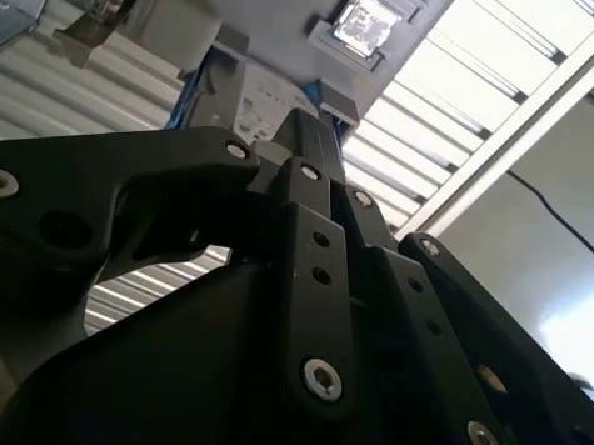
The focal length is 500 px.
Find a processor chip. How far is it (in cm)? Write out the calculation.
Pixel: (363, 26)
Edges: (350, 47), (380, 2)
Apparent span = √((380 - 350)² + (47 - 2)²) = 54 px
Actual span ≈ 3.5 cm
Distance = focal length × actual span / apparent span = 500 × 3.5 / 54 = 32.4 cm
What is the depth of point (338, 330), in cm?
7.1
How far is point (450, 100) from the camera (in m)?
0.387
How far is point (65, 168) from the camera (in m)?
0.080
